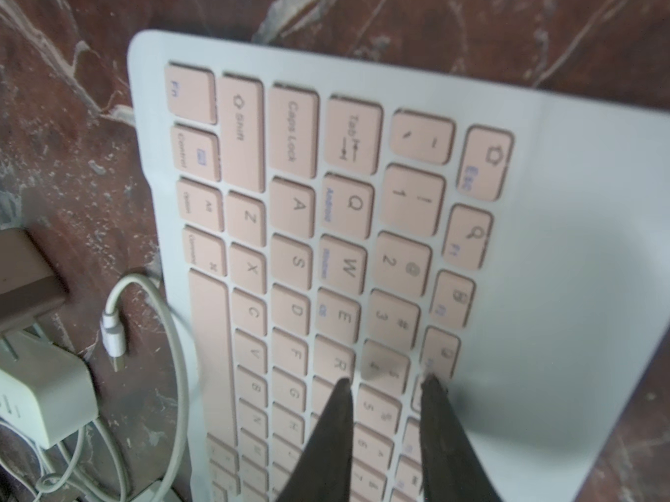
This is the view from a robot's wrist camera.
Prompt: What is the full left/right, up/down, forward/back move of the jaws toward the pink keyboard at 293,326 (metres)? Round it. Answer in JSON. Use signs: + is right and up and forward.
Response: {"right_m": -0.03, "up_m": 0.01, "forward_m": 0.02}

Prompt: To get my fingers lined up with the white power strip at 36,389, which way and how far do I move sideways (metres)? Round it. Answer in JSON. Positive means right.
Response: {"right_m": -0.19}

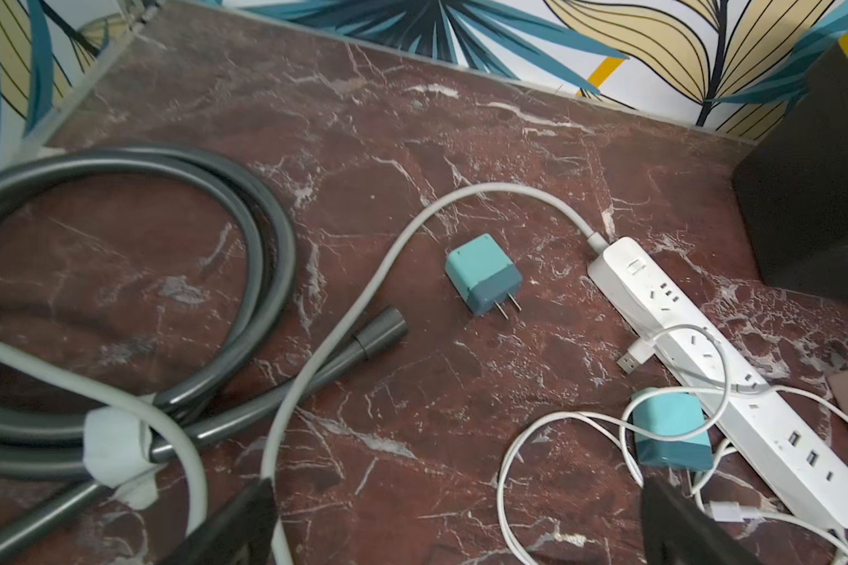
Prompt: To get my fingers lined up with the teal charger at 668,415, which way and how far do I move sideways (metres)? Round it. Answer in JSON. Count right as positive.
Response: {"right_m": 0.14}

